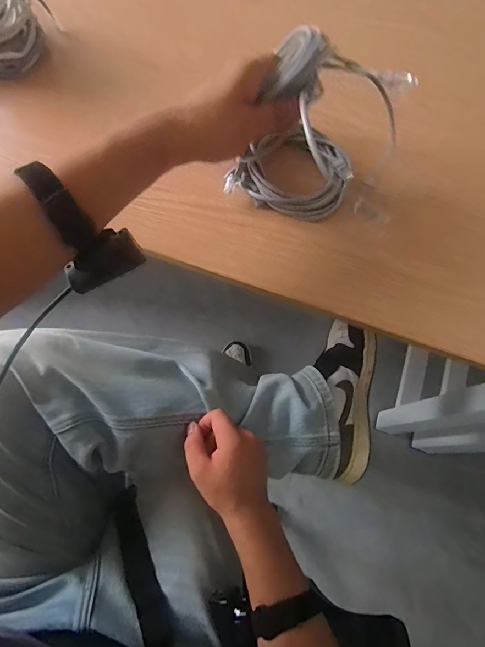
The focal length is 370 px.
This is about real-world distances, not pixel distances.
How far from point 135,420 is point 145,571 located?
0.192 metres

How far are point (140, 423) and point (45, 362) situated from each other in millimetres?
124

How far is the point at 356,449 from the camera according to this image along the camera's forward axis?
0.518 meters

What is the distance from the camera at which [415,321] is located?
1.251 ft

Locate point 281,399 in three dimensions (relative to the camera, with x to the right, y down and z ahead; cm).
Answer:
(5.4, 10.5, 50.7)

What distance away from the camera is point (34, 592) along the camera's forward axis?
16.21 inches

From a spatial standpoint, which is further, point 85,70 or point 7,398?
point 85,70

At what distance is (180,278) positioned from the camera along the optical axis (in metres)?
1.133

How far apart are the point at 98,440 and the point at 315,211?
14.00 inches

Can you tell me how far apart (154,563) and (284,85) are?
53.7 centimetres

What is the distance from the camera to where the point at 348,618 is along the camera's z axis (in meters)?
0.501

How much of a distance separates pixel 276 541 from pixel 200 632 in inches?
5.84

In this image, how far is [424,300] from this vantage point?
390 mm

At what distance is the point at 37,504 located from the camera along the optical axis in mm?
418

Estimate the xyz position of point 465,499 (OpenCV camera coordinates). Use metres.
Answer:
(0.618, 0.487, 1.020)

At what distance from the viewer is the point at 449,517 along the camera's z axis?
104.5 centimetres

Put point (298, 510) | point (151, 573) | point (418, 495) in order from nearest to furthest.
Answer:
point (151, 573)
point (298, 510)
point (418, 495)

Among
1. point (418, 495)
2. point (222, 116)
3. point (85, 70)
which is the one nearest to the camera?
point (222, 116)

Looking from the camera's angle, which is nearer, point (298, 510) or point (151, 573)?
point (151, 573)

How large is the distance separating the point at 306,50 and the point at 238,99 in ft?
0.254

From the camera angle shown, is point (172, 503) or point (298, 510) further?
point (298, 510)

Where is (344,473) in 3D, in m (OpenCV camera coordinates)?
(0.142, 0.209, 0.513)

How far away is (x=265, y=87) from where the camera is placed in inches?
12.74
